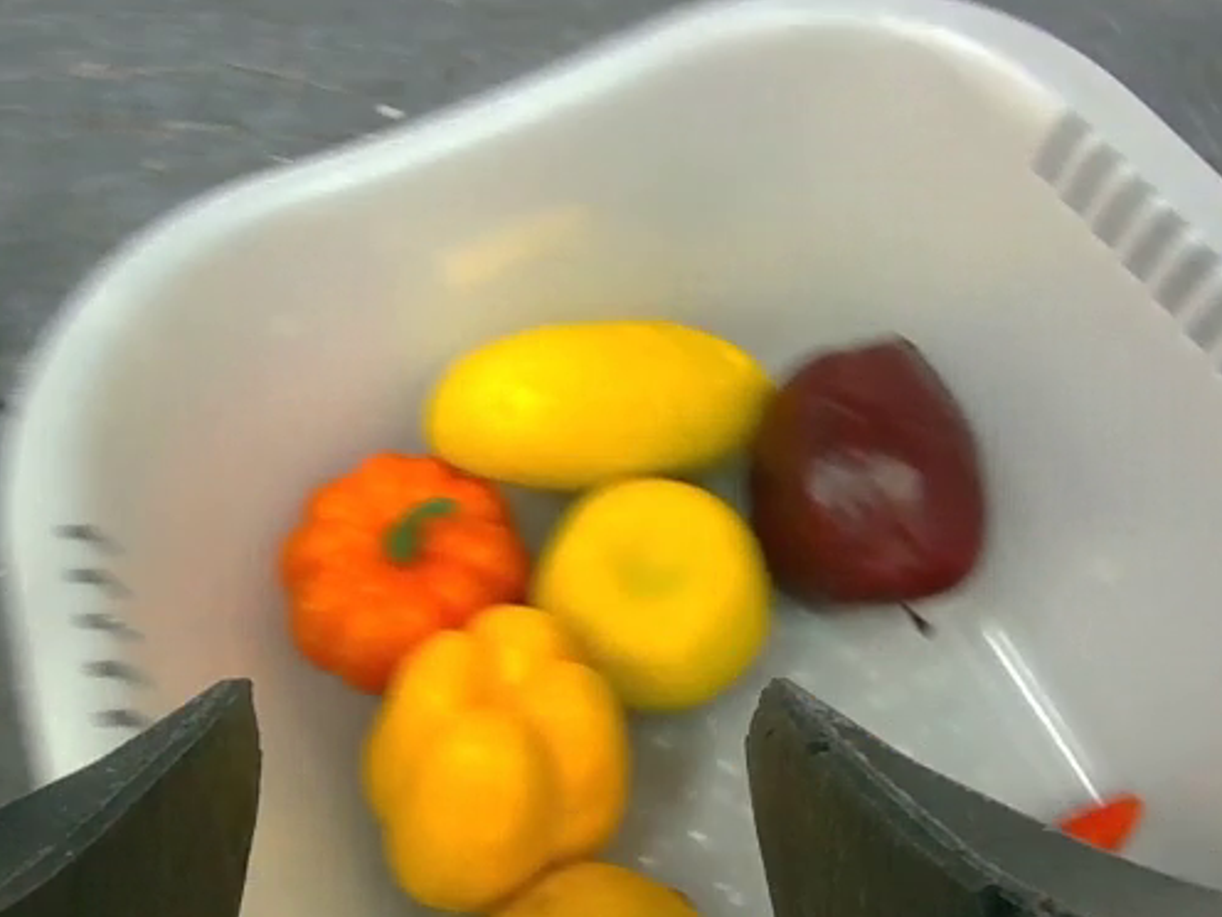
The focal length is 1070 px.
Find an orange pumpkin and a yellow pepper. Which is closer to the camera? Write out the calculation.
Orange pumpkin: at (400, 553), depth ≈ 32.4 cm
Yellow pepper: at (501, 730), depth ≈ 27.4 cm
Depths: 27.4 < 32.4
Answer: yellow pepper
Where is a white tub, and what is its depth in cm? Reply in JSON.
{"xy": [829, 168], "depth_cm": 31.1}
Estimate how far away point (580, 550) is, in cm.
32.2
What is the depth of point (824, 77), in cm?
28.9
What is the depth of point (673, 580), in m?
0.314
